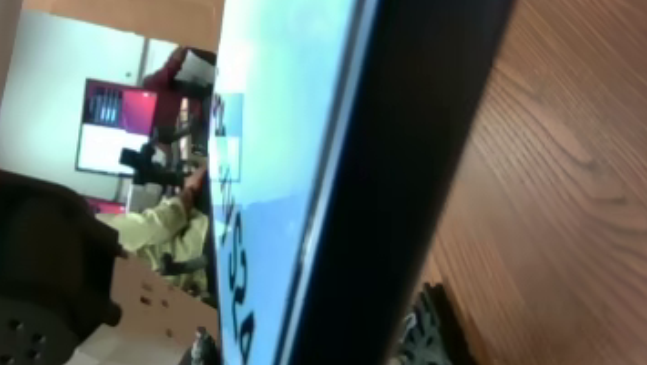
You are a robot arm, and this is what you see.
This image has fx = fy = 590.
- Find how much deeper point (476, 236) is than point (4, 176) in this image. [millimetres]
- approx. 253mm
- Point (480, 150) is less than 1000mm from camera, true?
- yep
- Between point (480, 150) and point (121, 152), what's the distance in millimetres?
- approx. 3006mm
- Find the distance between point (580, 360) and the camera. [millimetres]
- approx. 436mm
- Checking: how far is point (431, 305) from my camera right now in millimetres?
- approx. 588mm
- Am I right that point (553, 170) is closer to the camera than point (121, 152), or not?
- yep
